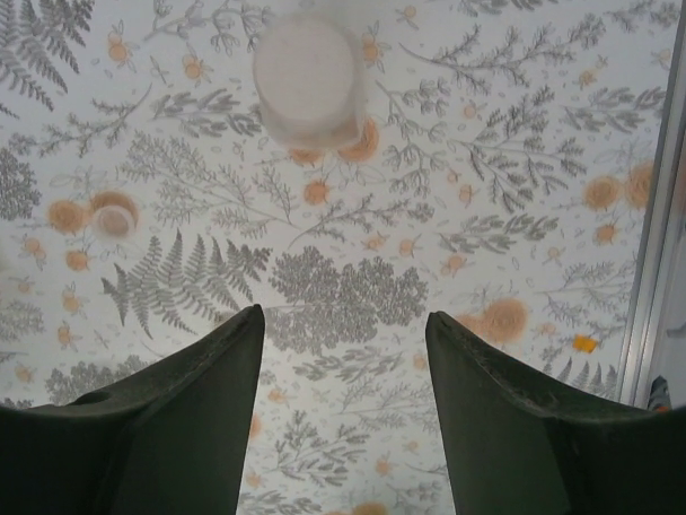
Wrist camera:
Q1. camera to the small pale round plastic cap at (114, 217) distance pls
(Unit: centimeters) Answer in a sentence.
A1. From where the picture was taken, the small pale round plastic cap at (114, 217) is about 38.0 centimeters away.

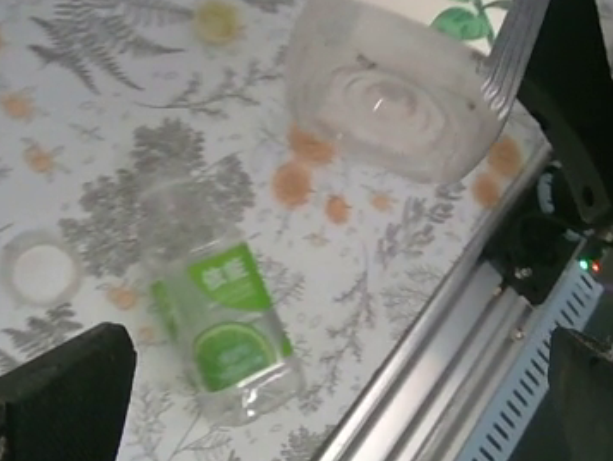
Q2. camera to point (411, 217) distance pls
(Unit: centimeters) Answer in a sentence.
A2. From where the picture was taken, point (411, 217) is about 52.0 centimeters away.

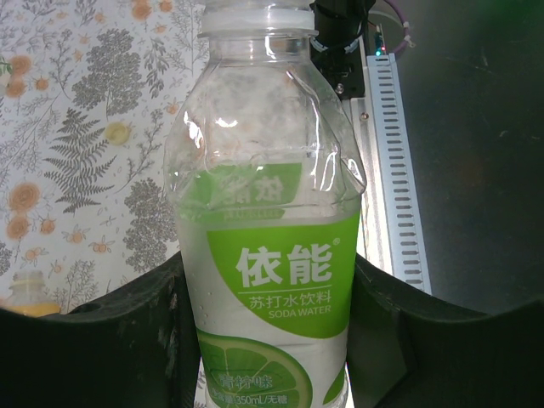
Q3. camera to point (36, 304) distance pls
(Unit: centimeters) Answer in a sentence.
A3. From where the picture was taken, point (36, 304) is about 35.1 centimeters away.

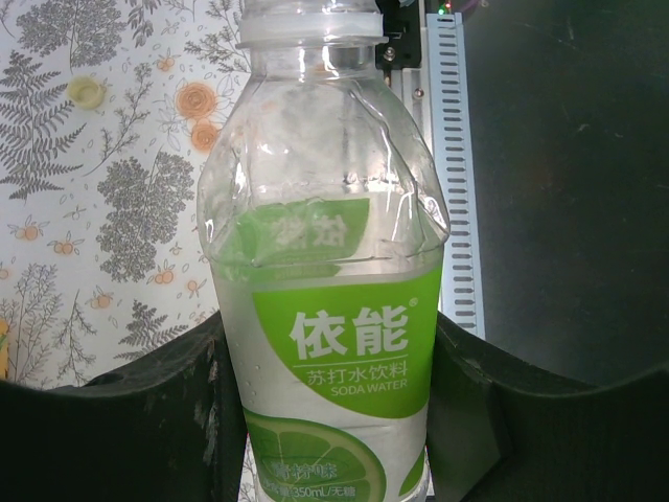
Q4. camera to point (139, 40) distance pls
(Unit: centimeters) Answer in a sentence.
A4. From where the picture was taken, point (139, 40) is about 42.0 centimeters away.

